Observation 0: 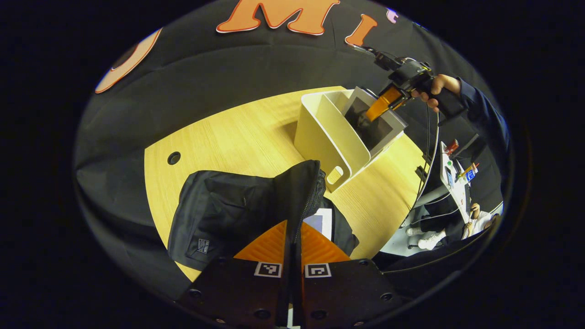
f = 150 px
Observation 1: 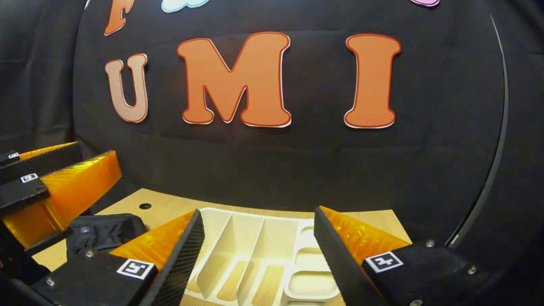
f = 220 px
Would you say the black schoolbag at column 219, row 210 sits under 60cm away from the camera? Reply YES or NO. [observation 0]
YES
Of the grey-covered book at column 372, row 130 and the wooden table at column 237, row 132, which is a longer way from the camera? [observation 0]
The wooden table
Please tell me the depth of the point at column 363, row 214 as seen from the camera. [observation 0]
38.1cm
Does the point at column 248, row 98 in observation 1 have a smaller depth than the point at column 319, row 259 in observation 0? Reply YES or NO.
NO
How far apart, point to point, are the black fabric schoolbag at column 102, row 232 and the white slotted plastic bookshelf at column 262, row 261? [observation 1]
46.0cm
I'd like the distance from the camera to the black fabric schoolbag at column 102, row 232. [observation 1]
44.7cm
